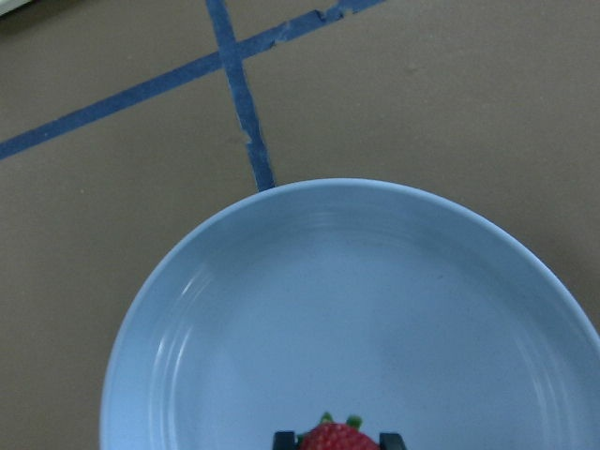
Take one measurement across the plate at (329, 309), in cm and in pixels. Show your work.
Actual span ≈ 18.2 cm
Edge pixels: (127, 314), (585, 314)
Span in the image = 585 − 127 = 458 px
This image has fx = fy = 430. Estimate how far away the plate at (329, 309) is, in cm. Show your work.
Distance = focal length × actual span / span in the image = 430 × 18.2 / 458 = 17.1 cm
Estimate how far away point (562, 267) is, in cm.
17.5
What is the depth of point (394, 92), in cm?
19.7
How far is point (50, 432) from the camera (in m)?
0.22
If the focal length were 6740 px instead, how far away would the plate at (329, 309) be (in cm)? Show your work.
Distance = focal length × actual span / span in the image = 6740 × 18.2 / 458 = 267.8 cm
